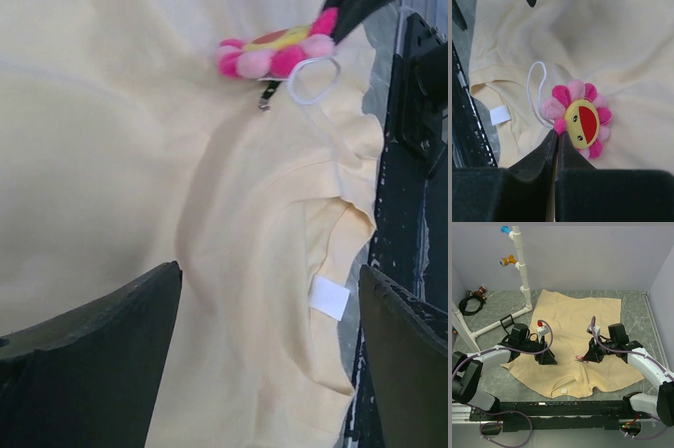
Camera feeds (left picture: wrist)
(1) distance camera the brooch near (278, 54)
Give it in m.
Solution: 0.179 meters.
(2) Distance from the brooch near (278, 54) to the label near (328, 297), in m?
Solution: 0.181 meters.
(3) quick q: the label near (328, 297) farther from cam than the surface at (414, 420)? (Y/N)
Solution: Y.
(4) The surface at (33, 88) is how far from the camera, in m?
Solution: 0.223 meters.
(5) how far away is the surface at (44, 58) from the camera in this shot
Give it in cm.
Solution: 22.9 centimeters.
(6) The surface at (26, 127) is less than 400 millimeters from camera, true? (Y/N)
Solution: Y.
